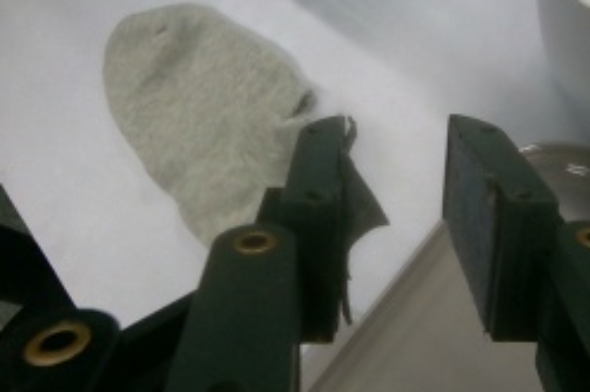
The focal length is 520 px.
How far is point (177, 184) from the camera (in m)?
0.224
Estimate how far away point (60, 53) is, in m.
0.281
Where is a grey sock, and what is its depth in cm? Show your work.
Location: (208, 93)
Edges: (139, 155), (282, 52)
Apparent size = √((282 − 139)² + (155 − 52)²) = 176 px
Actual size ≈ 8.1 cm
Depth = focal length × actual size / apparent size = 520 × 8.1 / 176 = 23.9 cm
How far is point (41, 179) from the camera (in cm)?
25.4
